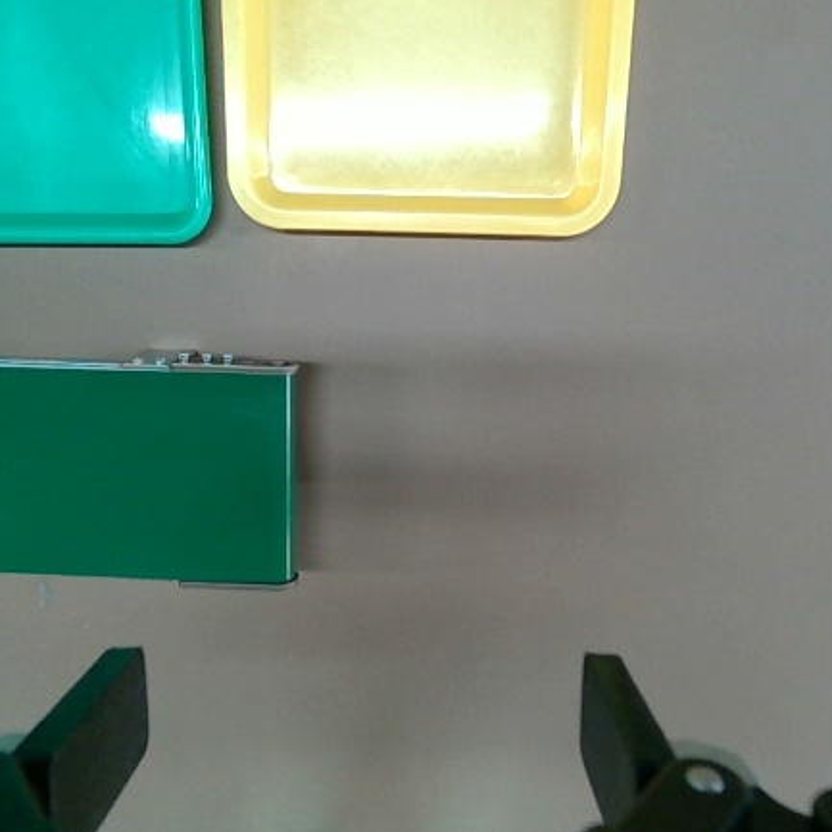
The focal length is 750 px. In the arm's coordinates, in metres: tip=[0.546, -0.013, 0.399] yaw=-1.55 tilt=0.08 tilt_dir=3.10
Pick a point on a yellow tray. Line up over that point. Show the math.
Yellow tray: at (429, 85)
Where the gripper would land: (402, 374)
Offset right in the picture ≈ 0.022 m
Offset up in the picture ≈ 0.204 m
Picture right, in the arm's axes = (cos(yaw), sin(yaw)) = (cos(-1.55), sin(-1.55)) = (0.021, -1.000)
Picture up, in the arm's axes = (-sin(yaw), cos(yaw)) = (1.000, 0.021)
Move = offset right · picture right + offset up · picture up = 0.022 · (0.021, -1.000) + 0.204 · (1.000, 0.021) = (0.204, -0.018) m
Target = tip + move = (0.546, -0.013) + (0.204, -0.018) = (0.750, -0.031) m
Distance to move = √(0.204² + (-0.018)²) = 0.205 m
Lined up before the move (within 0.02 m)? 0.205 ≥ 0.02, so no
